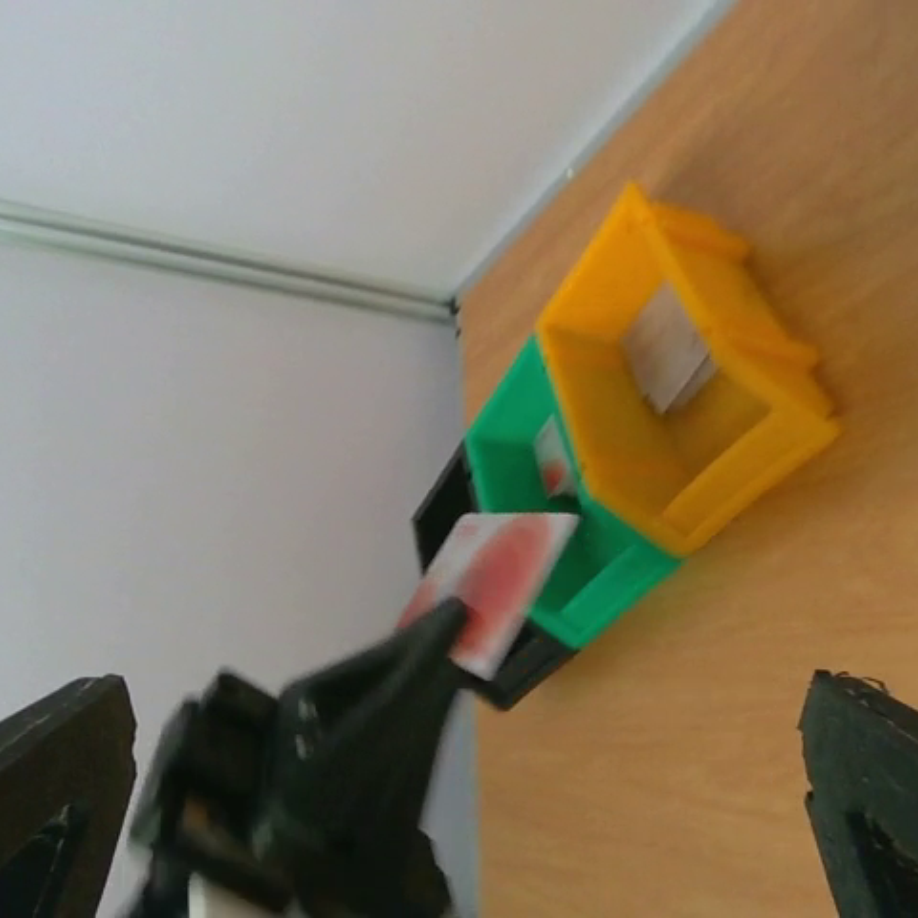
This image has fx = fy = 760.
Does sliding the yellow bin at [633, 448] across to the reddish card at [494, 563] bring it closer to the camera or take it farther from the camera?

closer

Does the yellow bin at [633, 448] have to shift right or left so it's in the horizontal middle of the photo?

left

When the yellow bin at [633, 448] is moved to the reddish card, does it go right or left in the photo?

left

